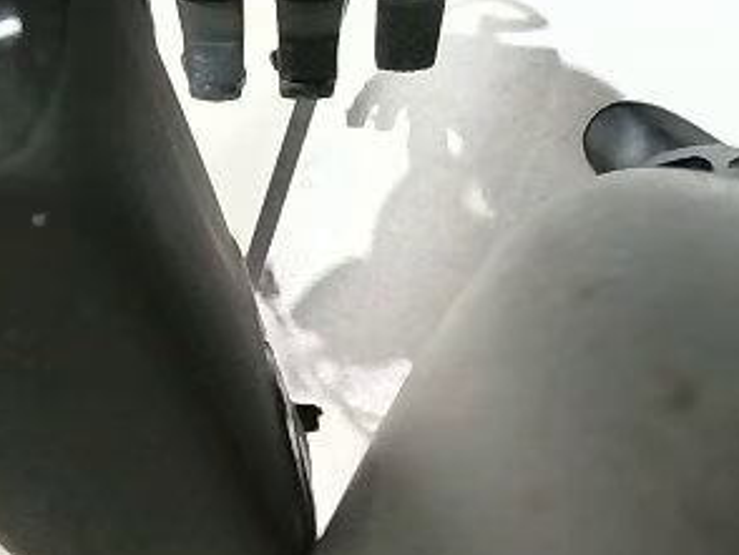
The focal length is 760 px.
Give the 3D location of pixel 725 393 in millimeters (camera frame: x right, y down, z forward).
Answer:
(36, 12, 89)

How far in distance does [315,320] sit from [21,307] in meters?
0.703

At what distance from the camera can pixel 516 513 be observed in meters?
0.078

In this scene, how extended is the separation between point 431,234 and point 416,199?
0.112 feet

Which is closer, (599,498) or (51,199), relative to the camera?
(51,199)

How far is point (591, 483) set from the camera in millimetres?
81

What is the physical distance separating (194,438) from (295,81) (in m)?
0.125

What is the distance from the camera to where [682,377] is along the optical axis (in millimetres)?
91

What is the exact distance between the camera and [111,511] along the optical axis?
0.238 ft

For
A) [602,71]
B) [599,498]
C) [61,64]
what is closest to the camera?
[61,64]

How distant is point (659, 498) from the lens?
7.9cm

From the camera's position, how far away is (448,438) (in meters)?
0.090

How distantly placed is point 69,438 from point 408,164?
0.641 metres

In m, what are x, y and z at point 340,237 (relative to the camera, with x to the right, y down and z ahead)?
(-0.028, -0.039, 0.729)

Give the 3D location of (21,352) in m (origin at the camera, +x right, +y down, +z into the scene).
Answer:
(-0.028, 0.006, 0.059)

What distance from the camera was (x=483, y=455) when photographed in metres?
0.085

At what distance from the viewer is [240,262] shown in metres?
0.076

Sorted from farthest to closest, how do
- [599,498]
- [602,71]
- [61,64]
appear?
[602,71] → [599,498] → [61,64]

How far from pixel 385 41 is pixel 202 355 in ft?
0.385

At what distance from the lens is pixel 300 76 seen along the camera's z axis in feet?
0.584

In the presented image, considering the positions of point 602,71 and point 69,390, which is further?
point 602,71

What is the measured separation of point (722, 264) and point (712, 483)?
3.5 cm
